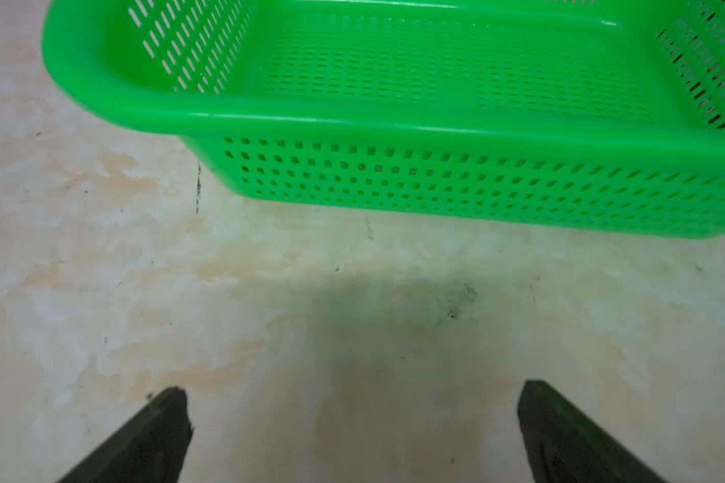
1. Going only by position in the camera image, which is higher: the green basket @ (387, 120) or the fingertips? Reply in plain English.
The green basket @ (387, 120) is higher in the camera image.
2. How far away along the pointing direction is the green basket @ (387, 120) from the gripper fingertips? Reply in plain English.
Around 4.3 centimeters to go.
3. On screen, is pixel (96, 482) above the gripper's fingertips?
No.
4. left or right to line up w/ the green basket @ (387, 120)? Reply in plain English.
Right!
